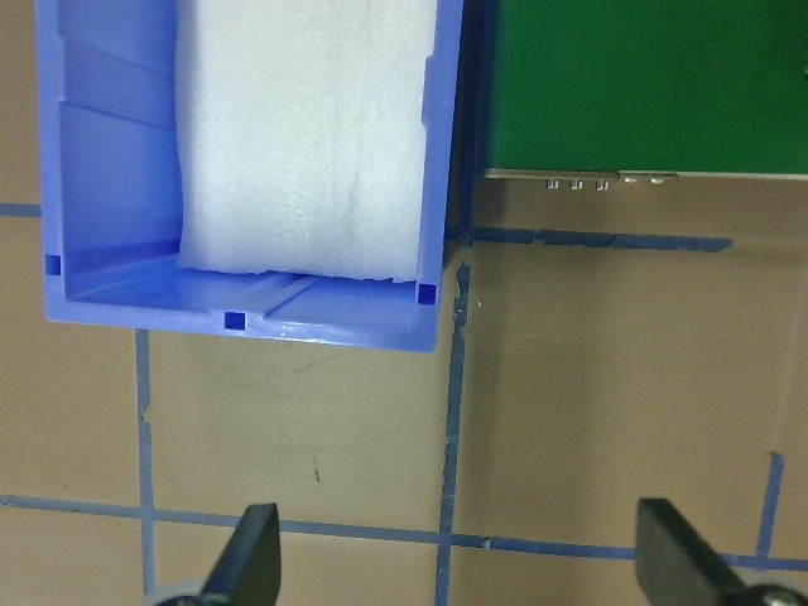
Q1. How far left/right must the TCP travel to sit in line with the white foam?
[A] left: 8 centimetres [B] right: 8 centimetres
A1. A

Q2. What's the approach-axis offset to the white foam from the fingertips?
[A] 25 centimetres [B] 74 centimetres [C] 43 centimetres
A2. A

